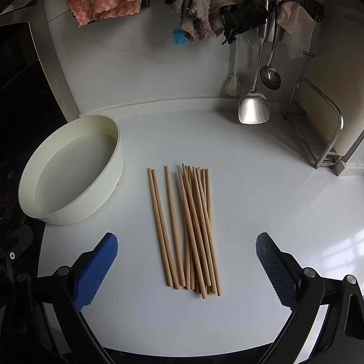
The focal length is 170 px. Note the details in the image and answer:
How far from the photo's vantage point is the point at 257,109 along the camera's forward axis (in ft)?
1.301

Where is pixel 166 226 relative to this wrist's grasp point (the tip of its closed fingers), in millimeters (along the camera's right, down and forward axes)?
(-32, 34, 163)

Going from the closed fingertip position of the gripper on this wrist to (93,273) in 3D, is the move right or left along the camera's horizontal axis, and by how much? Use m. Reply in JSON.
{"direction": "left", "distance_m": 0.052}

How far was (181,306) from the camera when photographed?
0.694 feet

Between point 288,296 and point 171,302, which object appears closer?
point 288,296

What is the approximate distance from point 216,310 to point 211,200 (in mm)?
195

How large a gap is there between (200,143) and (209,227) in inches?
8.22

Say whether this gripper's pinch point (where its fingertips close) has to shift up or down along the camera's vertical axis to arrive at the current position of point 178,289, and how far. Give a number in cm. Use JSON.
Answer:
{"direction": "down", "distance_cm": 12.2}

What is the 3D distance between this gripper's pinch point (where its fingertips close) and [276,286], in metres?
0.075

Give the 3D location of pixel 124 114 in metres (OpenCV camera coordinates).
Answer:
(-0.180, -0.211, 0.487)

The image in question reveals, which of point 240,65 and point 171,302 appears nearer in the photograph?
point 171,302

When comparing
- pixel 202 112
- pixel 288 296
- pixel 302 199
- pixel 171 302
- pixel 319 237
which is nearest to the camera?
pixel 288 296

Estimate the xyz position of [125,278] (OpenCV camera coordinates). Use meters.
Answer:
(-0.095, 0.157, 0.239)

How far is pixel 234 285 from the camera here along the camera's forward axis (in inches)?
8.86

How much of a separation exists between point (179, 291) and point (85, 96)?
560 mm

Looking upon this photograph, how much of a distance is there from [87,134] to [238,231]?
449 mm

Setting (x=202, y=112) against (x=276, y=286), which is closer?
(x=276, y=286)

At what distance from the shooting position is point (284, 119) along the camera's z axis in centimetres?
46.3

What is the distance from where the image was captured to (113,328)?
18.7 centimetres

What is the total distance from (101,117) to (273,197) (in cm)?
43.1

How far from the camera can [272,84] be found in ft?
1.122

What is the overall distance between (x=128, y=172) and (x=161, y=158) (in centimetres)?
8.1

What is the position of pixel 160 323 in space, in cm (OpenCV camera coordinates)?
(-3.4, 21.5, 19.5)

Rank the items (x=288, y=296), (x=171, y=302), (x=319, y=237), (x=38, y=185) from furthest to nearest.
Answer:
(x=38, y=185)
(x=319, y=237)
(x=171, y=302)
(x=288, y=296)

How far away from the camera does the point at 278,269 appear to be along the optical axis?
7.2 cm

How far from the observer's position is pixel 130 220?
0.300m

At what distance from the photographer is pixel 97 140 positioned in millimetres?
402
